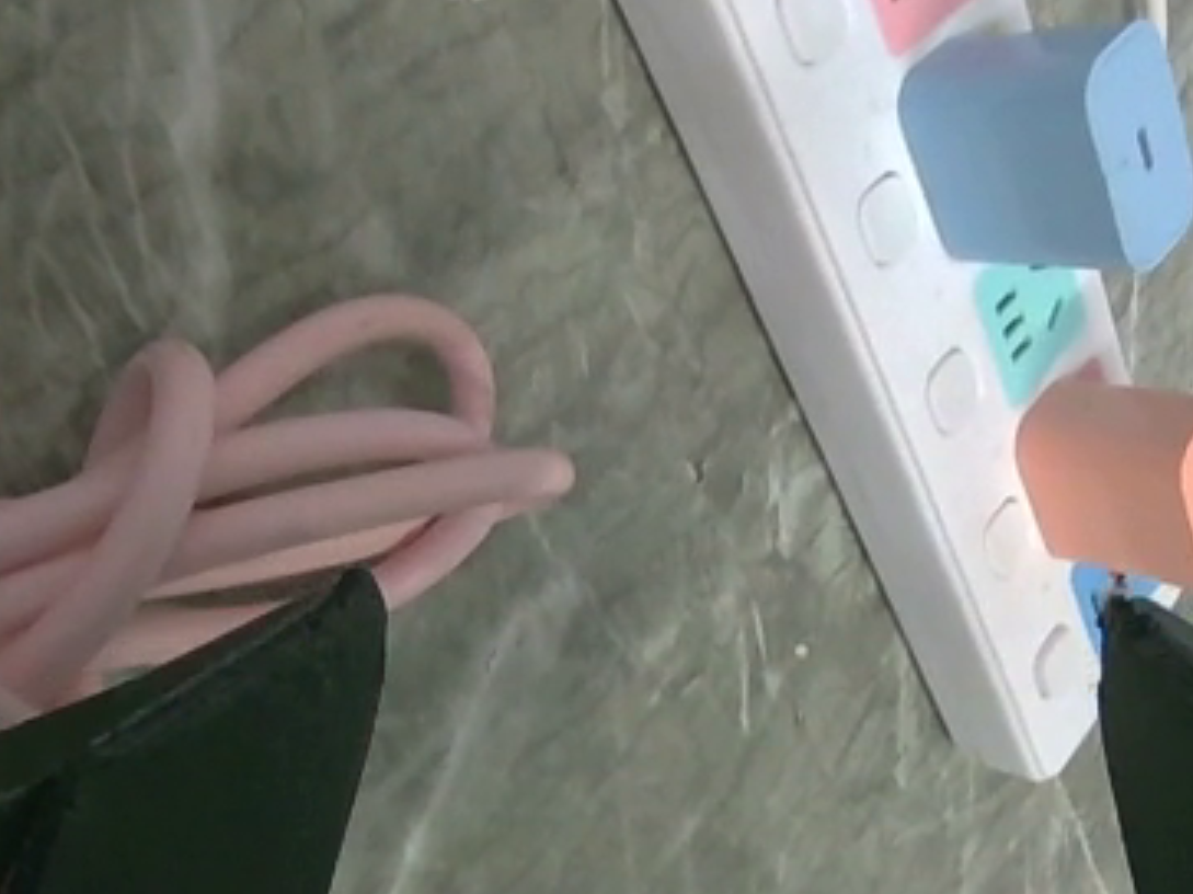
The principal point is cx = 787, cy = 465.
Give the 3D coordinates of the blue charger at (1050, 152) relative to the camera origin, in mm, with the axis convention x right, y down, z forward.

(46, -55, 227)

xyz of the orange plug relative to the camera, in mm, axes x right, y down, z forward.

(73, 2, 268)

